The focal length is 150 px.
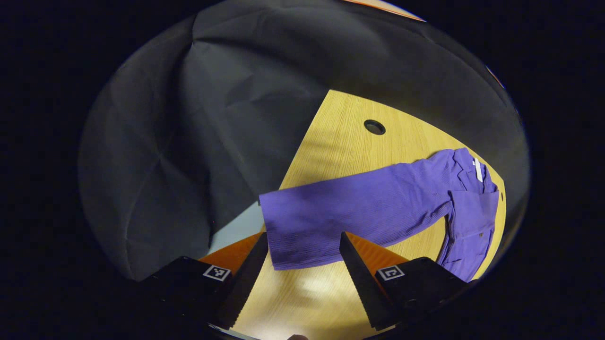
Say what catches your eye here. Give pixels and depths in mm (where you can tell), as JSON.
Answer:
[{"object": "outstretched sleeve", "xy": [350, 212], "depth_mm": 205}, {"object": "purple garment", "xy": [472, 208]}]

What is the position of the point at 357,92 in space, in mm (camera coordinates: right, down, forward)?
(168, -281, 380)

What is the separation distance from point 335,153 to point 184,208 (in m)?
0.584

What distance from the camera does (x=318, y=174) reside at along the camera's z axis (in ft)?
0.790

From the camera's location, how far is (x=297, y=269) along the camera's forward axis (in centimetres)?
16.7

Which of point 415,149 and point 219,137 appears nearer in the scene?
point 415,149

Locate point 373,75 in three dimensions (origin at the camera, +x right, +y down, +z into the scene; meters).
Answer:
(0.192, -0.301, 0.294)

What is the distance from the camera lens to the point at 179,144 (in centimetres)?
38.8

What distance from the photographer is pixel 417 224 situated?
0.611 feet

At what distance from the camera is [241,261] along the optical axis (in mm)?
85

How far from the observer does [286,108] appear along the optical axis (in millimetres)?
475

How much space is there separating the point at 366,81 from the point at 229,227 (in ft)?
3.329

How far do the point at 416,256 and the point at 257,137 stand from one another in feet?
2.016

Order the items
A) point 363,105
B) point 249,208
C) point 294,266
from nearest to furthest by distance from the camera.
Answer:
point 294,266 < point 363,105 < point 249,208

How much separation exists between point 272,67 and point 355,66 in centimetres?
24.4

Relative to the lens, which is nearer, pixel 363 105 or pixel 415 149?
pixel 415 149

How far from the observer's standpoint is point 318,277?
0.161 meters

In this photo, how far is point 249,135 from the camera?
20.83 inches
